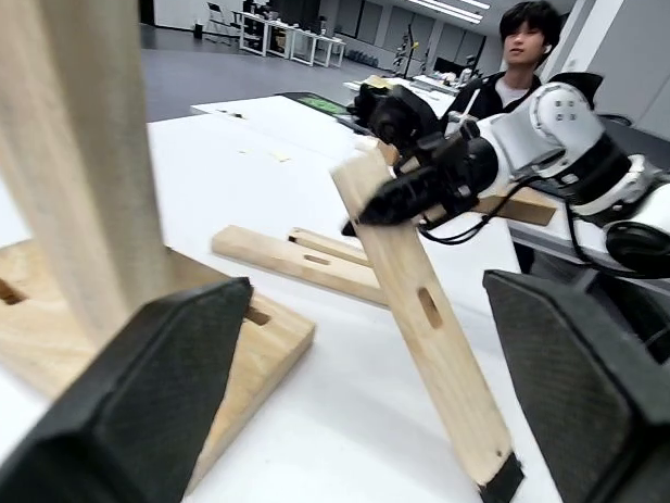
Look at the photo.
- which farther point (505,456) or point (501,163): point (501,163)
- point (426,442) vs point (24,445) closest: point (24,445)
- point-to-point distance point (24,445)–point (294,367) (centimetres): 24.2
